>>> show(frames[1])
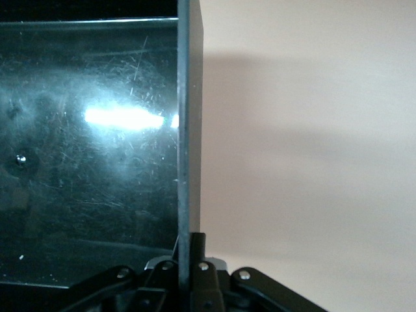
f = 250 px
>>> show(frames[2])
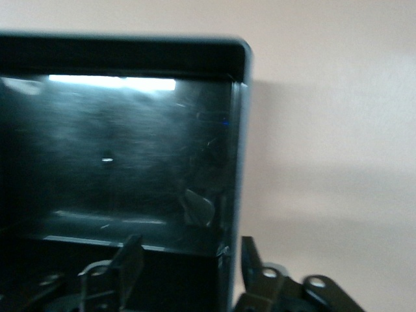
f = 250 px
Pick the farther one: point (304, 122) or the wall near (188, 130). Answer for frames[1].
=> point (304, 122)
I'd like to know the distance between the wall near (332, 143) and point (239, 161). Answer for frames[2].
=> 0.155 m
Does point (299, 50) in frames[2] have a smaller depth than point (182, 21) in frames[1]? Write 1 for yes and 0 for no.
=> 0
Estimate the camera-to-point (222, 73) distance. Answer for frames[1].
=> 0.308 m
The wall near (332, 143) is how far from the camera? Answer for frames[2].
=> 0.294 m
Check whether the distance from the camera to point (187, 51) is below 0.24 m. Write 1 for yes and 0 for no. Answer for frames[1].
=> 1
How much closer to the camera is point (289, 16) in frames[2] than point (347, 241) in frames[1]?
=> 0.045 m
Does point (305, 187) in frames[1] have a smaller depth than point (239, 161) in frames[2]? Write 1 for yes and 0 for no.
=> 0
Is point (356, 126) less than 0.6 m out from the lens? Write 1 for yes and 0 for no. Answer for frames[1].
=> 1
